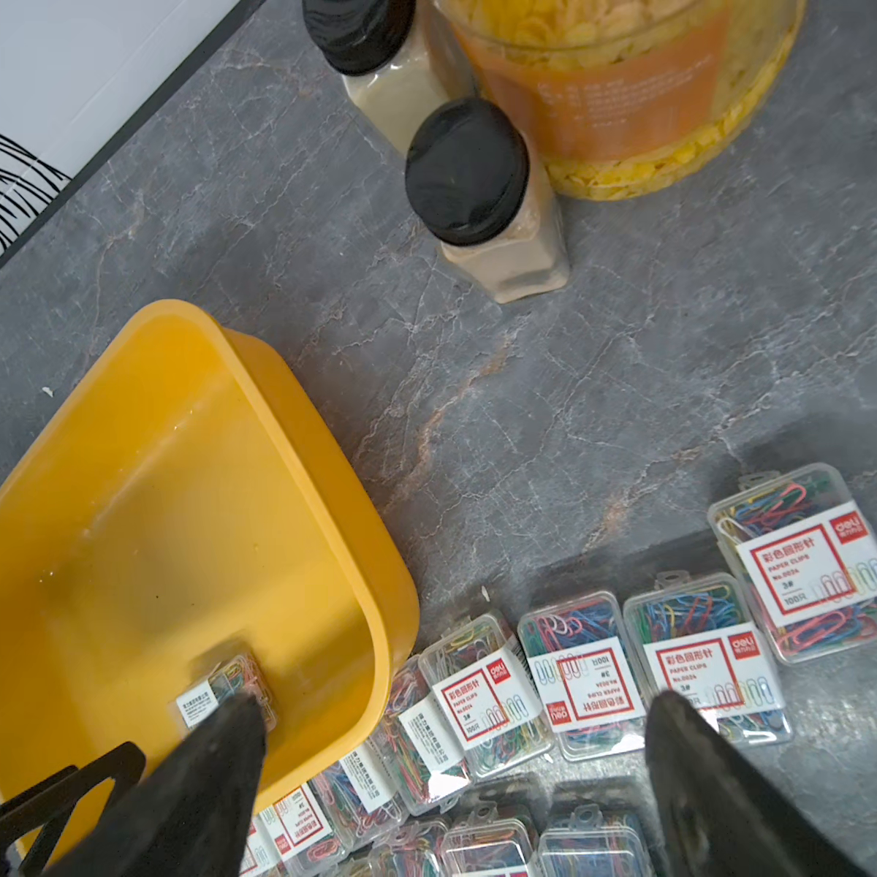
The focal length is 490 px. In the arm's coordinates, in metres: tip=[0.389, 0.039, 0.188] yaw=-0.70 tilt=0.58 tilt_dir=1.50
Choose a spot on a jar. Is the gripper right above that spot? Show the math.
Jar: pixel (626, 100)
Spot straight below the gripper: (578, 540)
Error right in the picture ≈ 0.027 m
Error up in the picture ≈ 0.156 m
Picture right, in the arm's axes = (cos(yaw), sin(yaw)) = (cos(-0.70), sin(-0.70)) = (0.765, -0.644)
Picture up, in the arm's axes = (-sin(yaw), cos(yaw)) = (0.644, 0.765)
Move = error right × picture right + error up × picture up = 0.027 × (0.765, -0.644) + 0.156 × (0.644, 0.765) = (0.121, 0.102) m
Target = tip + move = (0.389, 0.039) + (0.121, 0.102) = (0.510, 0.141) m
Distance to move = √(0.121² + 0.102²) = 0.158 m
Lined up (within 0.02 m)? 0.158 ≥ 0.02, so no
